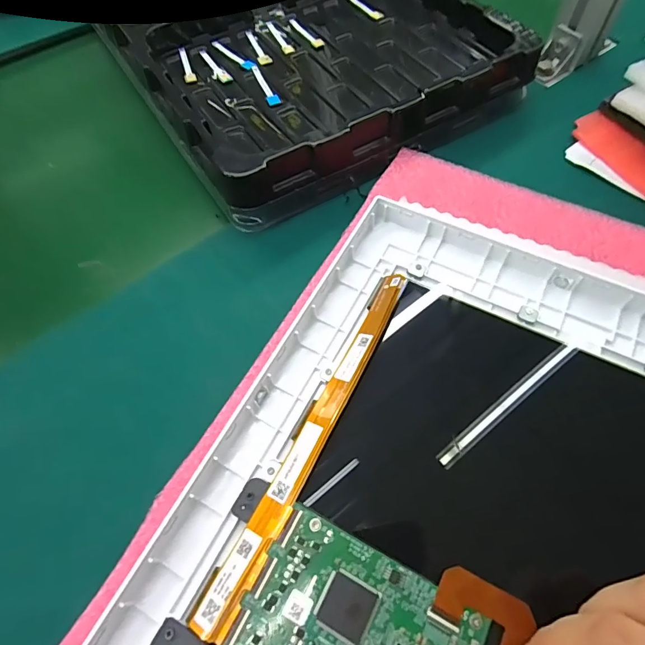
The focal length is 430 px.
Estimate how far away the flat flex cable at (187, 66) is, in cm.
41.0
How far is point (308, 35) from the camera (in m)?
0.430
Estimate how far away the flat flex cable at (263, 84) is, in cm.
39.4
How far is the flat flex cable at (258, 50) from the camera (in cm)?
42.4
